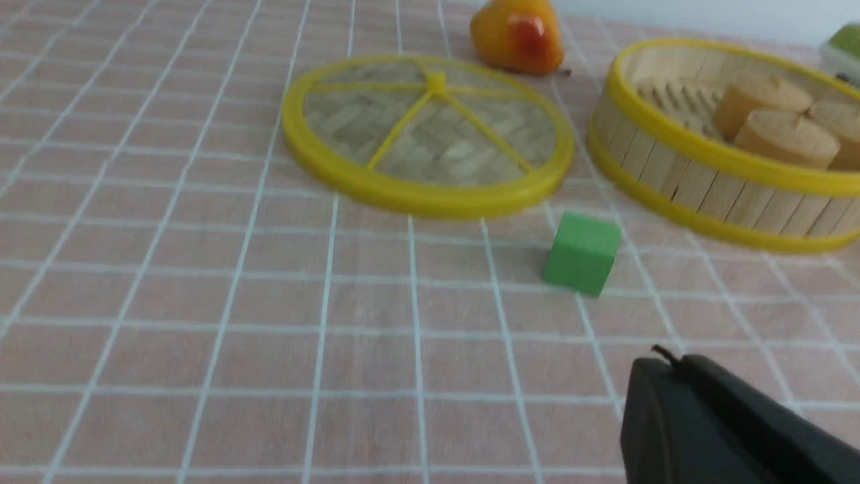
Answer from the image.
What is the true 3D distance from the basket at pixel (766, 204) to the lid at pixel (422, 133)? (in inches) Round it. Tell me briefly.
distance from the basket at pixel (766, 204) to the lid at pixel (422, 133) is roughly 9 in
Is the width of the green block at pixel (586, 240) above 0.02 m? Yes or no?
yes
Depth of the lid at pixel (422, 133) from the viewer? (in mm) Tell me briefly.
In this image, the depth of the lid at pixel (422, 133) is roughly 419 mm.
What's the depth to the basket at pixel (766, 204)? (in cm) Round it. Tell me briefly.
The z-distance from the camera to the basket at pixel (766, 204) is 39 cm.
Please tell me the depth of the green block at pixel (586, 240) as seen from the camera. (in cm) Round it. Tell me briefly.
Along the camera's viewing axis, the green block at pixel (586, 240) is 34 cm out.
